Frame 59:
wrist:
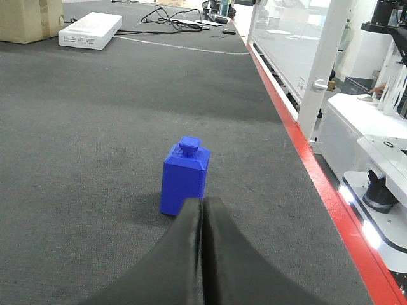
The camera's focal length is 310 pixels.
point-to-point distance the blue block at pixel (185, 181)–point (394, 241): 99 centimetres
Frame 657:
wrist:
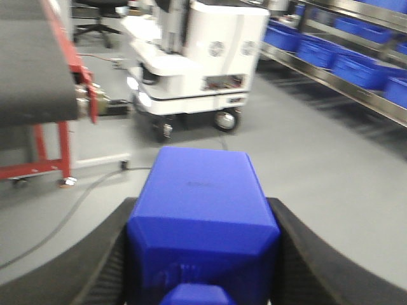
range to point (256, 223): 9 centimetres
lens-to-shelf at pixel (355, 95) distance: 236 centimetres
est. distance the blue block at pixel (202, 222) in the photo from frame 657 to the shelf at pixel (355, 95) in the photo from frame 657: 256 centimetres
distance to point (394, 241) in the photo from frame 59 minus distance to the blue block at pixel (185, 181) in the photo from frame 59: 70 centimetres
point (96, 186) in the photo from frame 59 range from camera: 39 centimetres
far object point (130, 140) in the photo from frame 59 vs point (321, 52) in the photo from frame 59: point (321, 52) in the photo from frame 59
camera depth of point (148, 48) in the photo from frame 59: 115 centimetres
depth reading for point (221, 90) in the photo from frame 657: 196 centimetres
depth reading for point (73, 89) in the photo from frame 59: 69 centimetres
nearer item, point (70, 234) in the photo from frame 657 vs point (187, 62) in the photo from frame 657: point (70, 234) in the photo from frame 657
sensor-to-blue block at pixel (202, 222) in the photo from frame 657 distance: 9 centimetres
